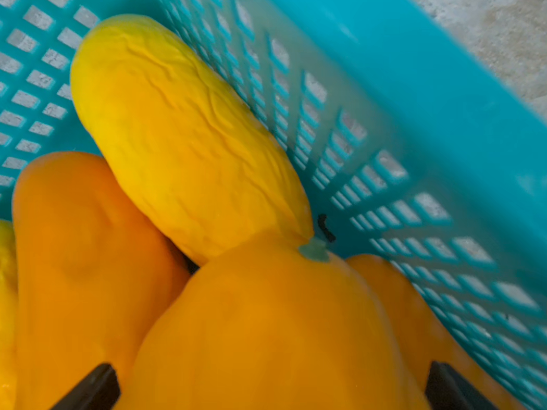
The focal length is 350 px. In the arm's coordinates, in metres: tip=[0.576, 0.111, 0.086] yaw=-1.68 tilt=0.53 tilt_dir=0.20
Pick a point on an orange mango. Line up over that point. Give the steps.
Orange mango: pixel (266, 328)
Going straight down, the gripper lands at: (280, 381)
Error right in the picture ≈ 0.002 m
Error up in the picture ≈ 0.022 m
Picture right, in the arm's axes = (cos(yaw), sin(yaw)) = (cos(-1.68), sin(-1.68)) = (-0.109, -0.994)
Picture up, in the arm's axes = (-sin(yaw), cos(yaw)) = (0.994, -0.109)
Move = error right · picture right + error up · picture up = 0.002 · (-0.109, -0.994) + 0.022 · (0.994, -0.109) = (0.022, -0.004) m
Goal = tip + move = (0.576, 0.111) + (0.022, -0.004) = (0.598, 0.107) m
Length of the move = √(0.022² + (-0.004)²) = 0.022 m
Lined up before moving (within 0.02 m)? 0.022 ≥ 0.02, so no
